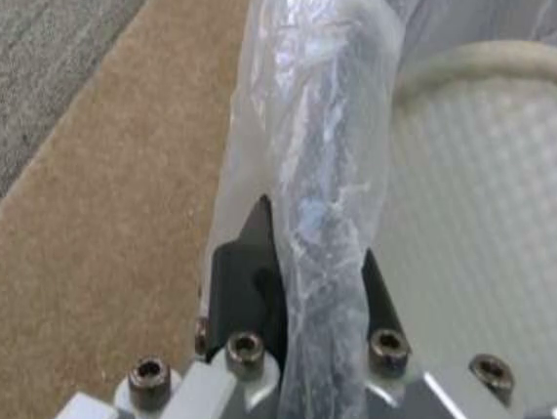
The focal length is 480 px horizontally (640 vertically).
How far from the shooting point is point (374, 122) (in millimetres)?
121

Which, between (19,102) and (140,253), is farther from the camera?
(19,102)

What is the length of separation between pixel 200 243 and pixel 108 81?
19.5 centimetres

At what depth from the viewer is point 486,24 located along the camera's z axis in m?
0.173

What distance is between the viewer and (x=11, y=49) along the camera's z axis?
0.527m

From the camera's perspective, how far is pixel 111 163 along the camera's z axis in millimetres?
479

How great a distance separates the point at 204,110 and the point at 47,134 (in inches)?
6.72

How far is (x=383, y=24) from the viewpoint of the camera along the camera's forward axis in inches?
4.95

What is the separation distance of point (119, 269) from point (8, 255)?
0.096 metres

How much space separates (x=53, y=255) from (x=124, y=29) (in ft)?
0.874

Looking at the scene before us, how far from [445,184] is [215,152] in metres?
0.361

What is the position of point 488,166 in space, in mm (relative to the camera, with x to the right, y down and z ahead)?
(77, -12, 183)

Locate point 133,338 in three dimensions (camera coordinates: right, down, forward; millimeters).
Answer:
(-123, 82, 393)

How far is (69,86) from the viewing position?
20.49 inches

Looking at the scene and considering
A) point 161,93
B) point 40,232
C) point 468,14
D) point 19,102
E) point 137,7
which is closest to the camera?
point 468,14

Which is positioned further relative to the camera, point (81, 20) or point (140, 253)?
point (81, 20)

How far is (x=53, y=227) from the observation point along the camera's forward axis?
0.425 meters

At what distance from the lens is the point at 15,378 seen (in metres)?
0.351

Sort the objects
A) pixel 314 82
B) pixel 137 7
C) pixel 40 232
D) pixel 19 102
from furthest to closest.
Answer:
1. pixel 137 7
2. pixel 19 102
3. pixel 40 232
4. pixel 314 82

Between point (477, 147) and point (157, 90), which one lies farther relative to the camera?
point (157, 90)

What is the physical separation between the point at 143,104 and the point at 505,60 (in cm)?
42.6

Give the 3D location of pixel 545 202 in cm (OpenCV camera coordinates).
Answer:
(9.7, -0.2, 18.2)

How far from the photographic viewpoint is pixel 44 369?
0.361 meters
